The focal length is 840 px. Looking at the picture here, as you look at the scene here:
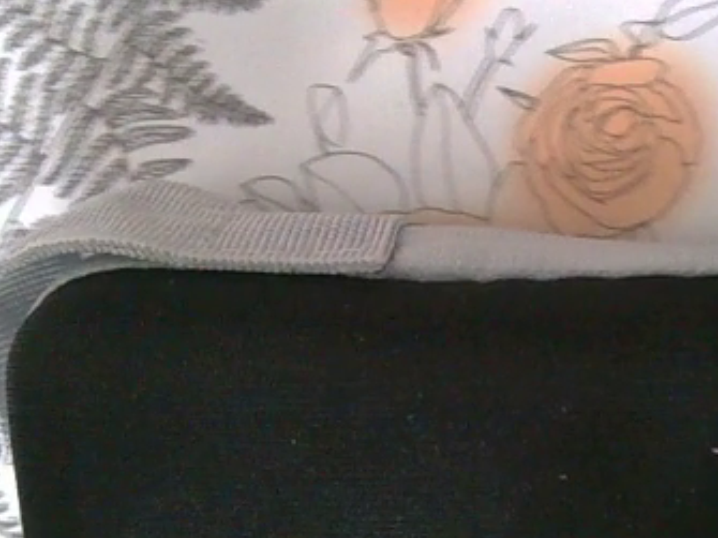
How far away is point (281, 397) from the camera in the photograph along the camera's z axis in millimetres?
112

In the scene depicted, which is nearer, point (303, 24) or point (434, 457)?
point (434, 457)

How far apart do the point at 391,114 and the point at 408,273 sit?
0.031 meters

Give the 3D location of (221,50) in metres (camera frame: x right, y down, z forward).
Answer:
(-0.022, -0.035, 0.141)

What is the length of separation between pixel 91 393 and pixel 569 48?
0.086m

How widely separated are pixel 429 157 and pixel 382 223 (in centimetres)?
1.9

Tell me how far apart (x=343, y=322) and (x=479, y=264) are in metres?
0.020

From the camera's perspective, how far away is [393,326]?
0.111 meters

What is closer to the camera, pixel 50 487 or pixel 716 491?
pixel 716 491

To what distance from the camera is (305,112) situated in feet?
0.453

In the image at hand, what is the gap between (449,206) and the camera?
0.133 metres

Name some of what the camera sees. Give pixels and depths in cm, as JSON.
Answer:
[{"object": "flat black fabric case", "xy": [556, 528], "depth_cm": 10.2}]

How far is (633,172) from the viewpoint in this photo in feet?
0.407

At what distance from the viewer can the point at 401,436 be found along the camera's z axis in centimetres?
10.7

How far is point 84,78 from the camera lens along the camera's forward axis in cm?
14.9

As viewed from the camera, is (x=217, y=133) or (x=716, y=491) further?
(x=217, y=133)

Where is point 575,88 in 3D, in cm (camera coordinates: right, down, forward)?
(3.3, -2.7, 12.6)

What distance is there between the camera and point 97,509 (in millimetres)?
121
